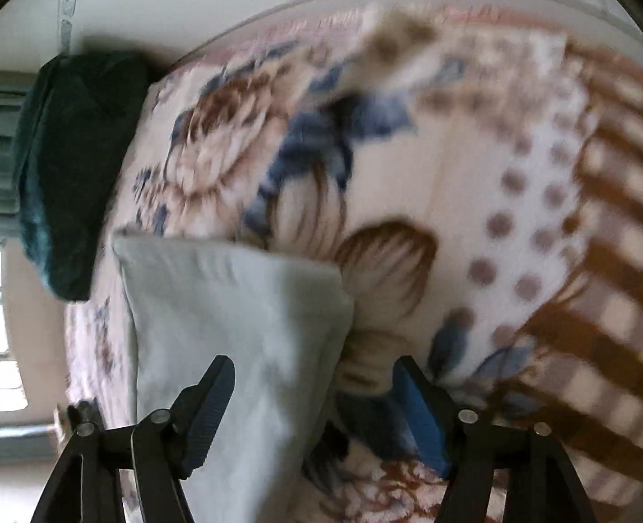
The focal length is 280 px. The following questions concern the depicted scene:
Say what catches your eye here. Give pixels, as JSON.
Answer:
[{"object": "pants", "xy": [234, 315]}, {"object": "dark teal pillow", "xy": [76, 170]}]

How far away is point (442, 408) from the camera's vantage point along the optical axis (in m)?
0.070

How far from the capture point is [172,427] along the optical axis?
0.063 metres

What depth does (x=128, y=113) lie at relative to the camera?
1.315 feet

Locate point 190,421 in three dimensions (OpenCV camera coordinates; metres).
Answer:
(-0.040, 0.047, 0.066)

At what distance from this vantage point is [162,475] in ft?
0.140

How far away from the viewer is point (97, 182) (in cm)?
40.5

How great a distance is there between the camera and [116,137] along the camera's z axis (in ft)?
1.309

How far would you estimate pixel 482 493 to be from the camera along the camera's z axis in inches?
1.45

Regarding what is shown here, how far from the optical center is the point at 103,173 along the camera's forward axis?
15.98 inches

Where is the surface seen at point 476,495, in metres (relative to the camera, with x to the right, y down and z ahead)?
(0.036, 0.051, 0.037)
